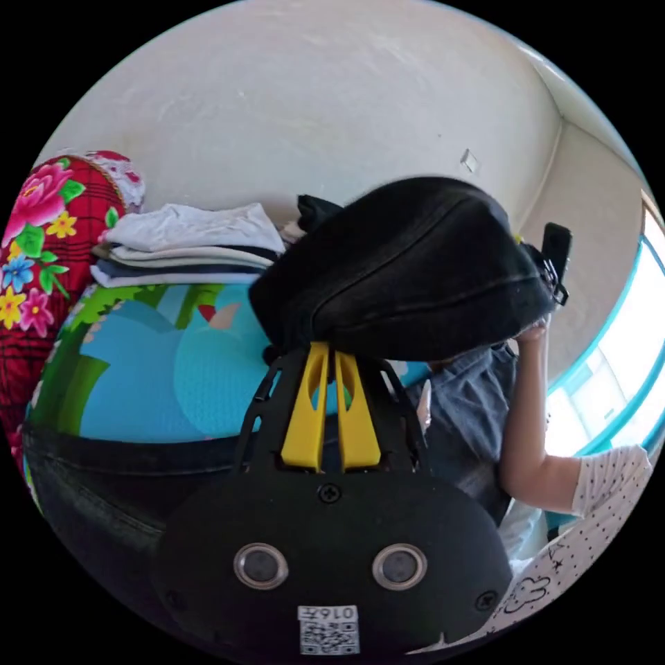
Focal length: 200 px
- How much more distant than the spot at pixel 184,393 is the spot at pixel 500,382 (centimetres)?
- around 24.4 centimeters
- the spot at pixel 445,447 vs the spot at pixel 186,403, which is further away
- the spot at pixel 445,447
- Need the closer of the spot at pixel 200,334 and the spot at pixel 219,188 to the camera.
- the spot at pixel 200,334
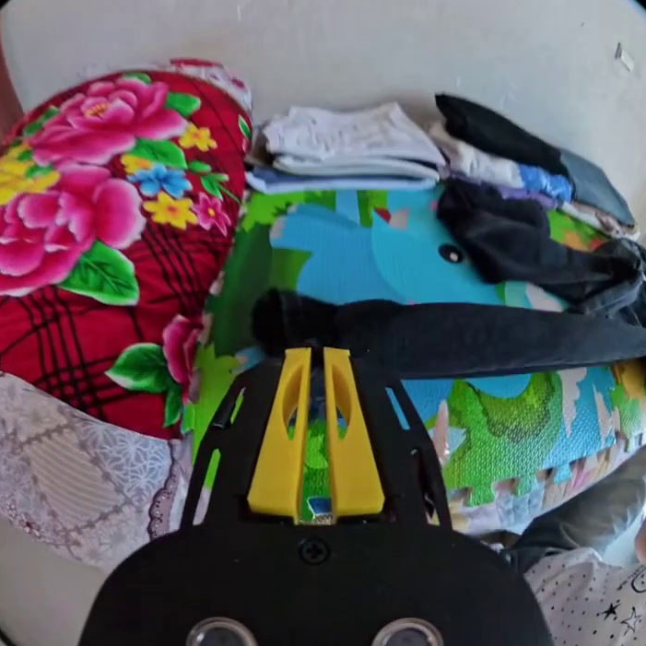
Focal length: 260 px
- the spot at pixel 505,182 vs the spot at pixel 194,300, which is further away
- the spot at pixel 505,182
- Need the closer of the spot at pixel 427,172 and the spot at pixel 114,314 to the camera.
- the spot at pixel 114,314
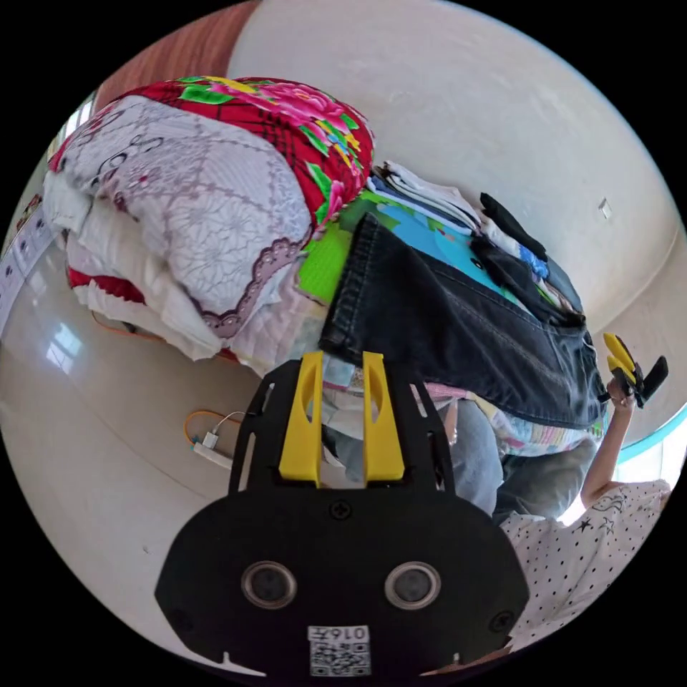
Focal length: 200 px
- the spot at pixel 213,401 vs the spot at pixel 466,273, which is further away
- the spot at pixel 213,401
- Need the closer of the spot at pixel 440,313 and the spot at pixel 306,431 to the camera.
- the spot at pixel 306,431
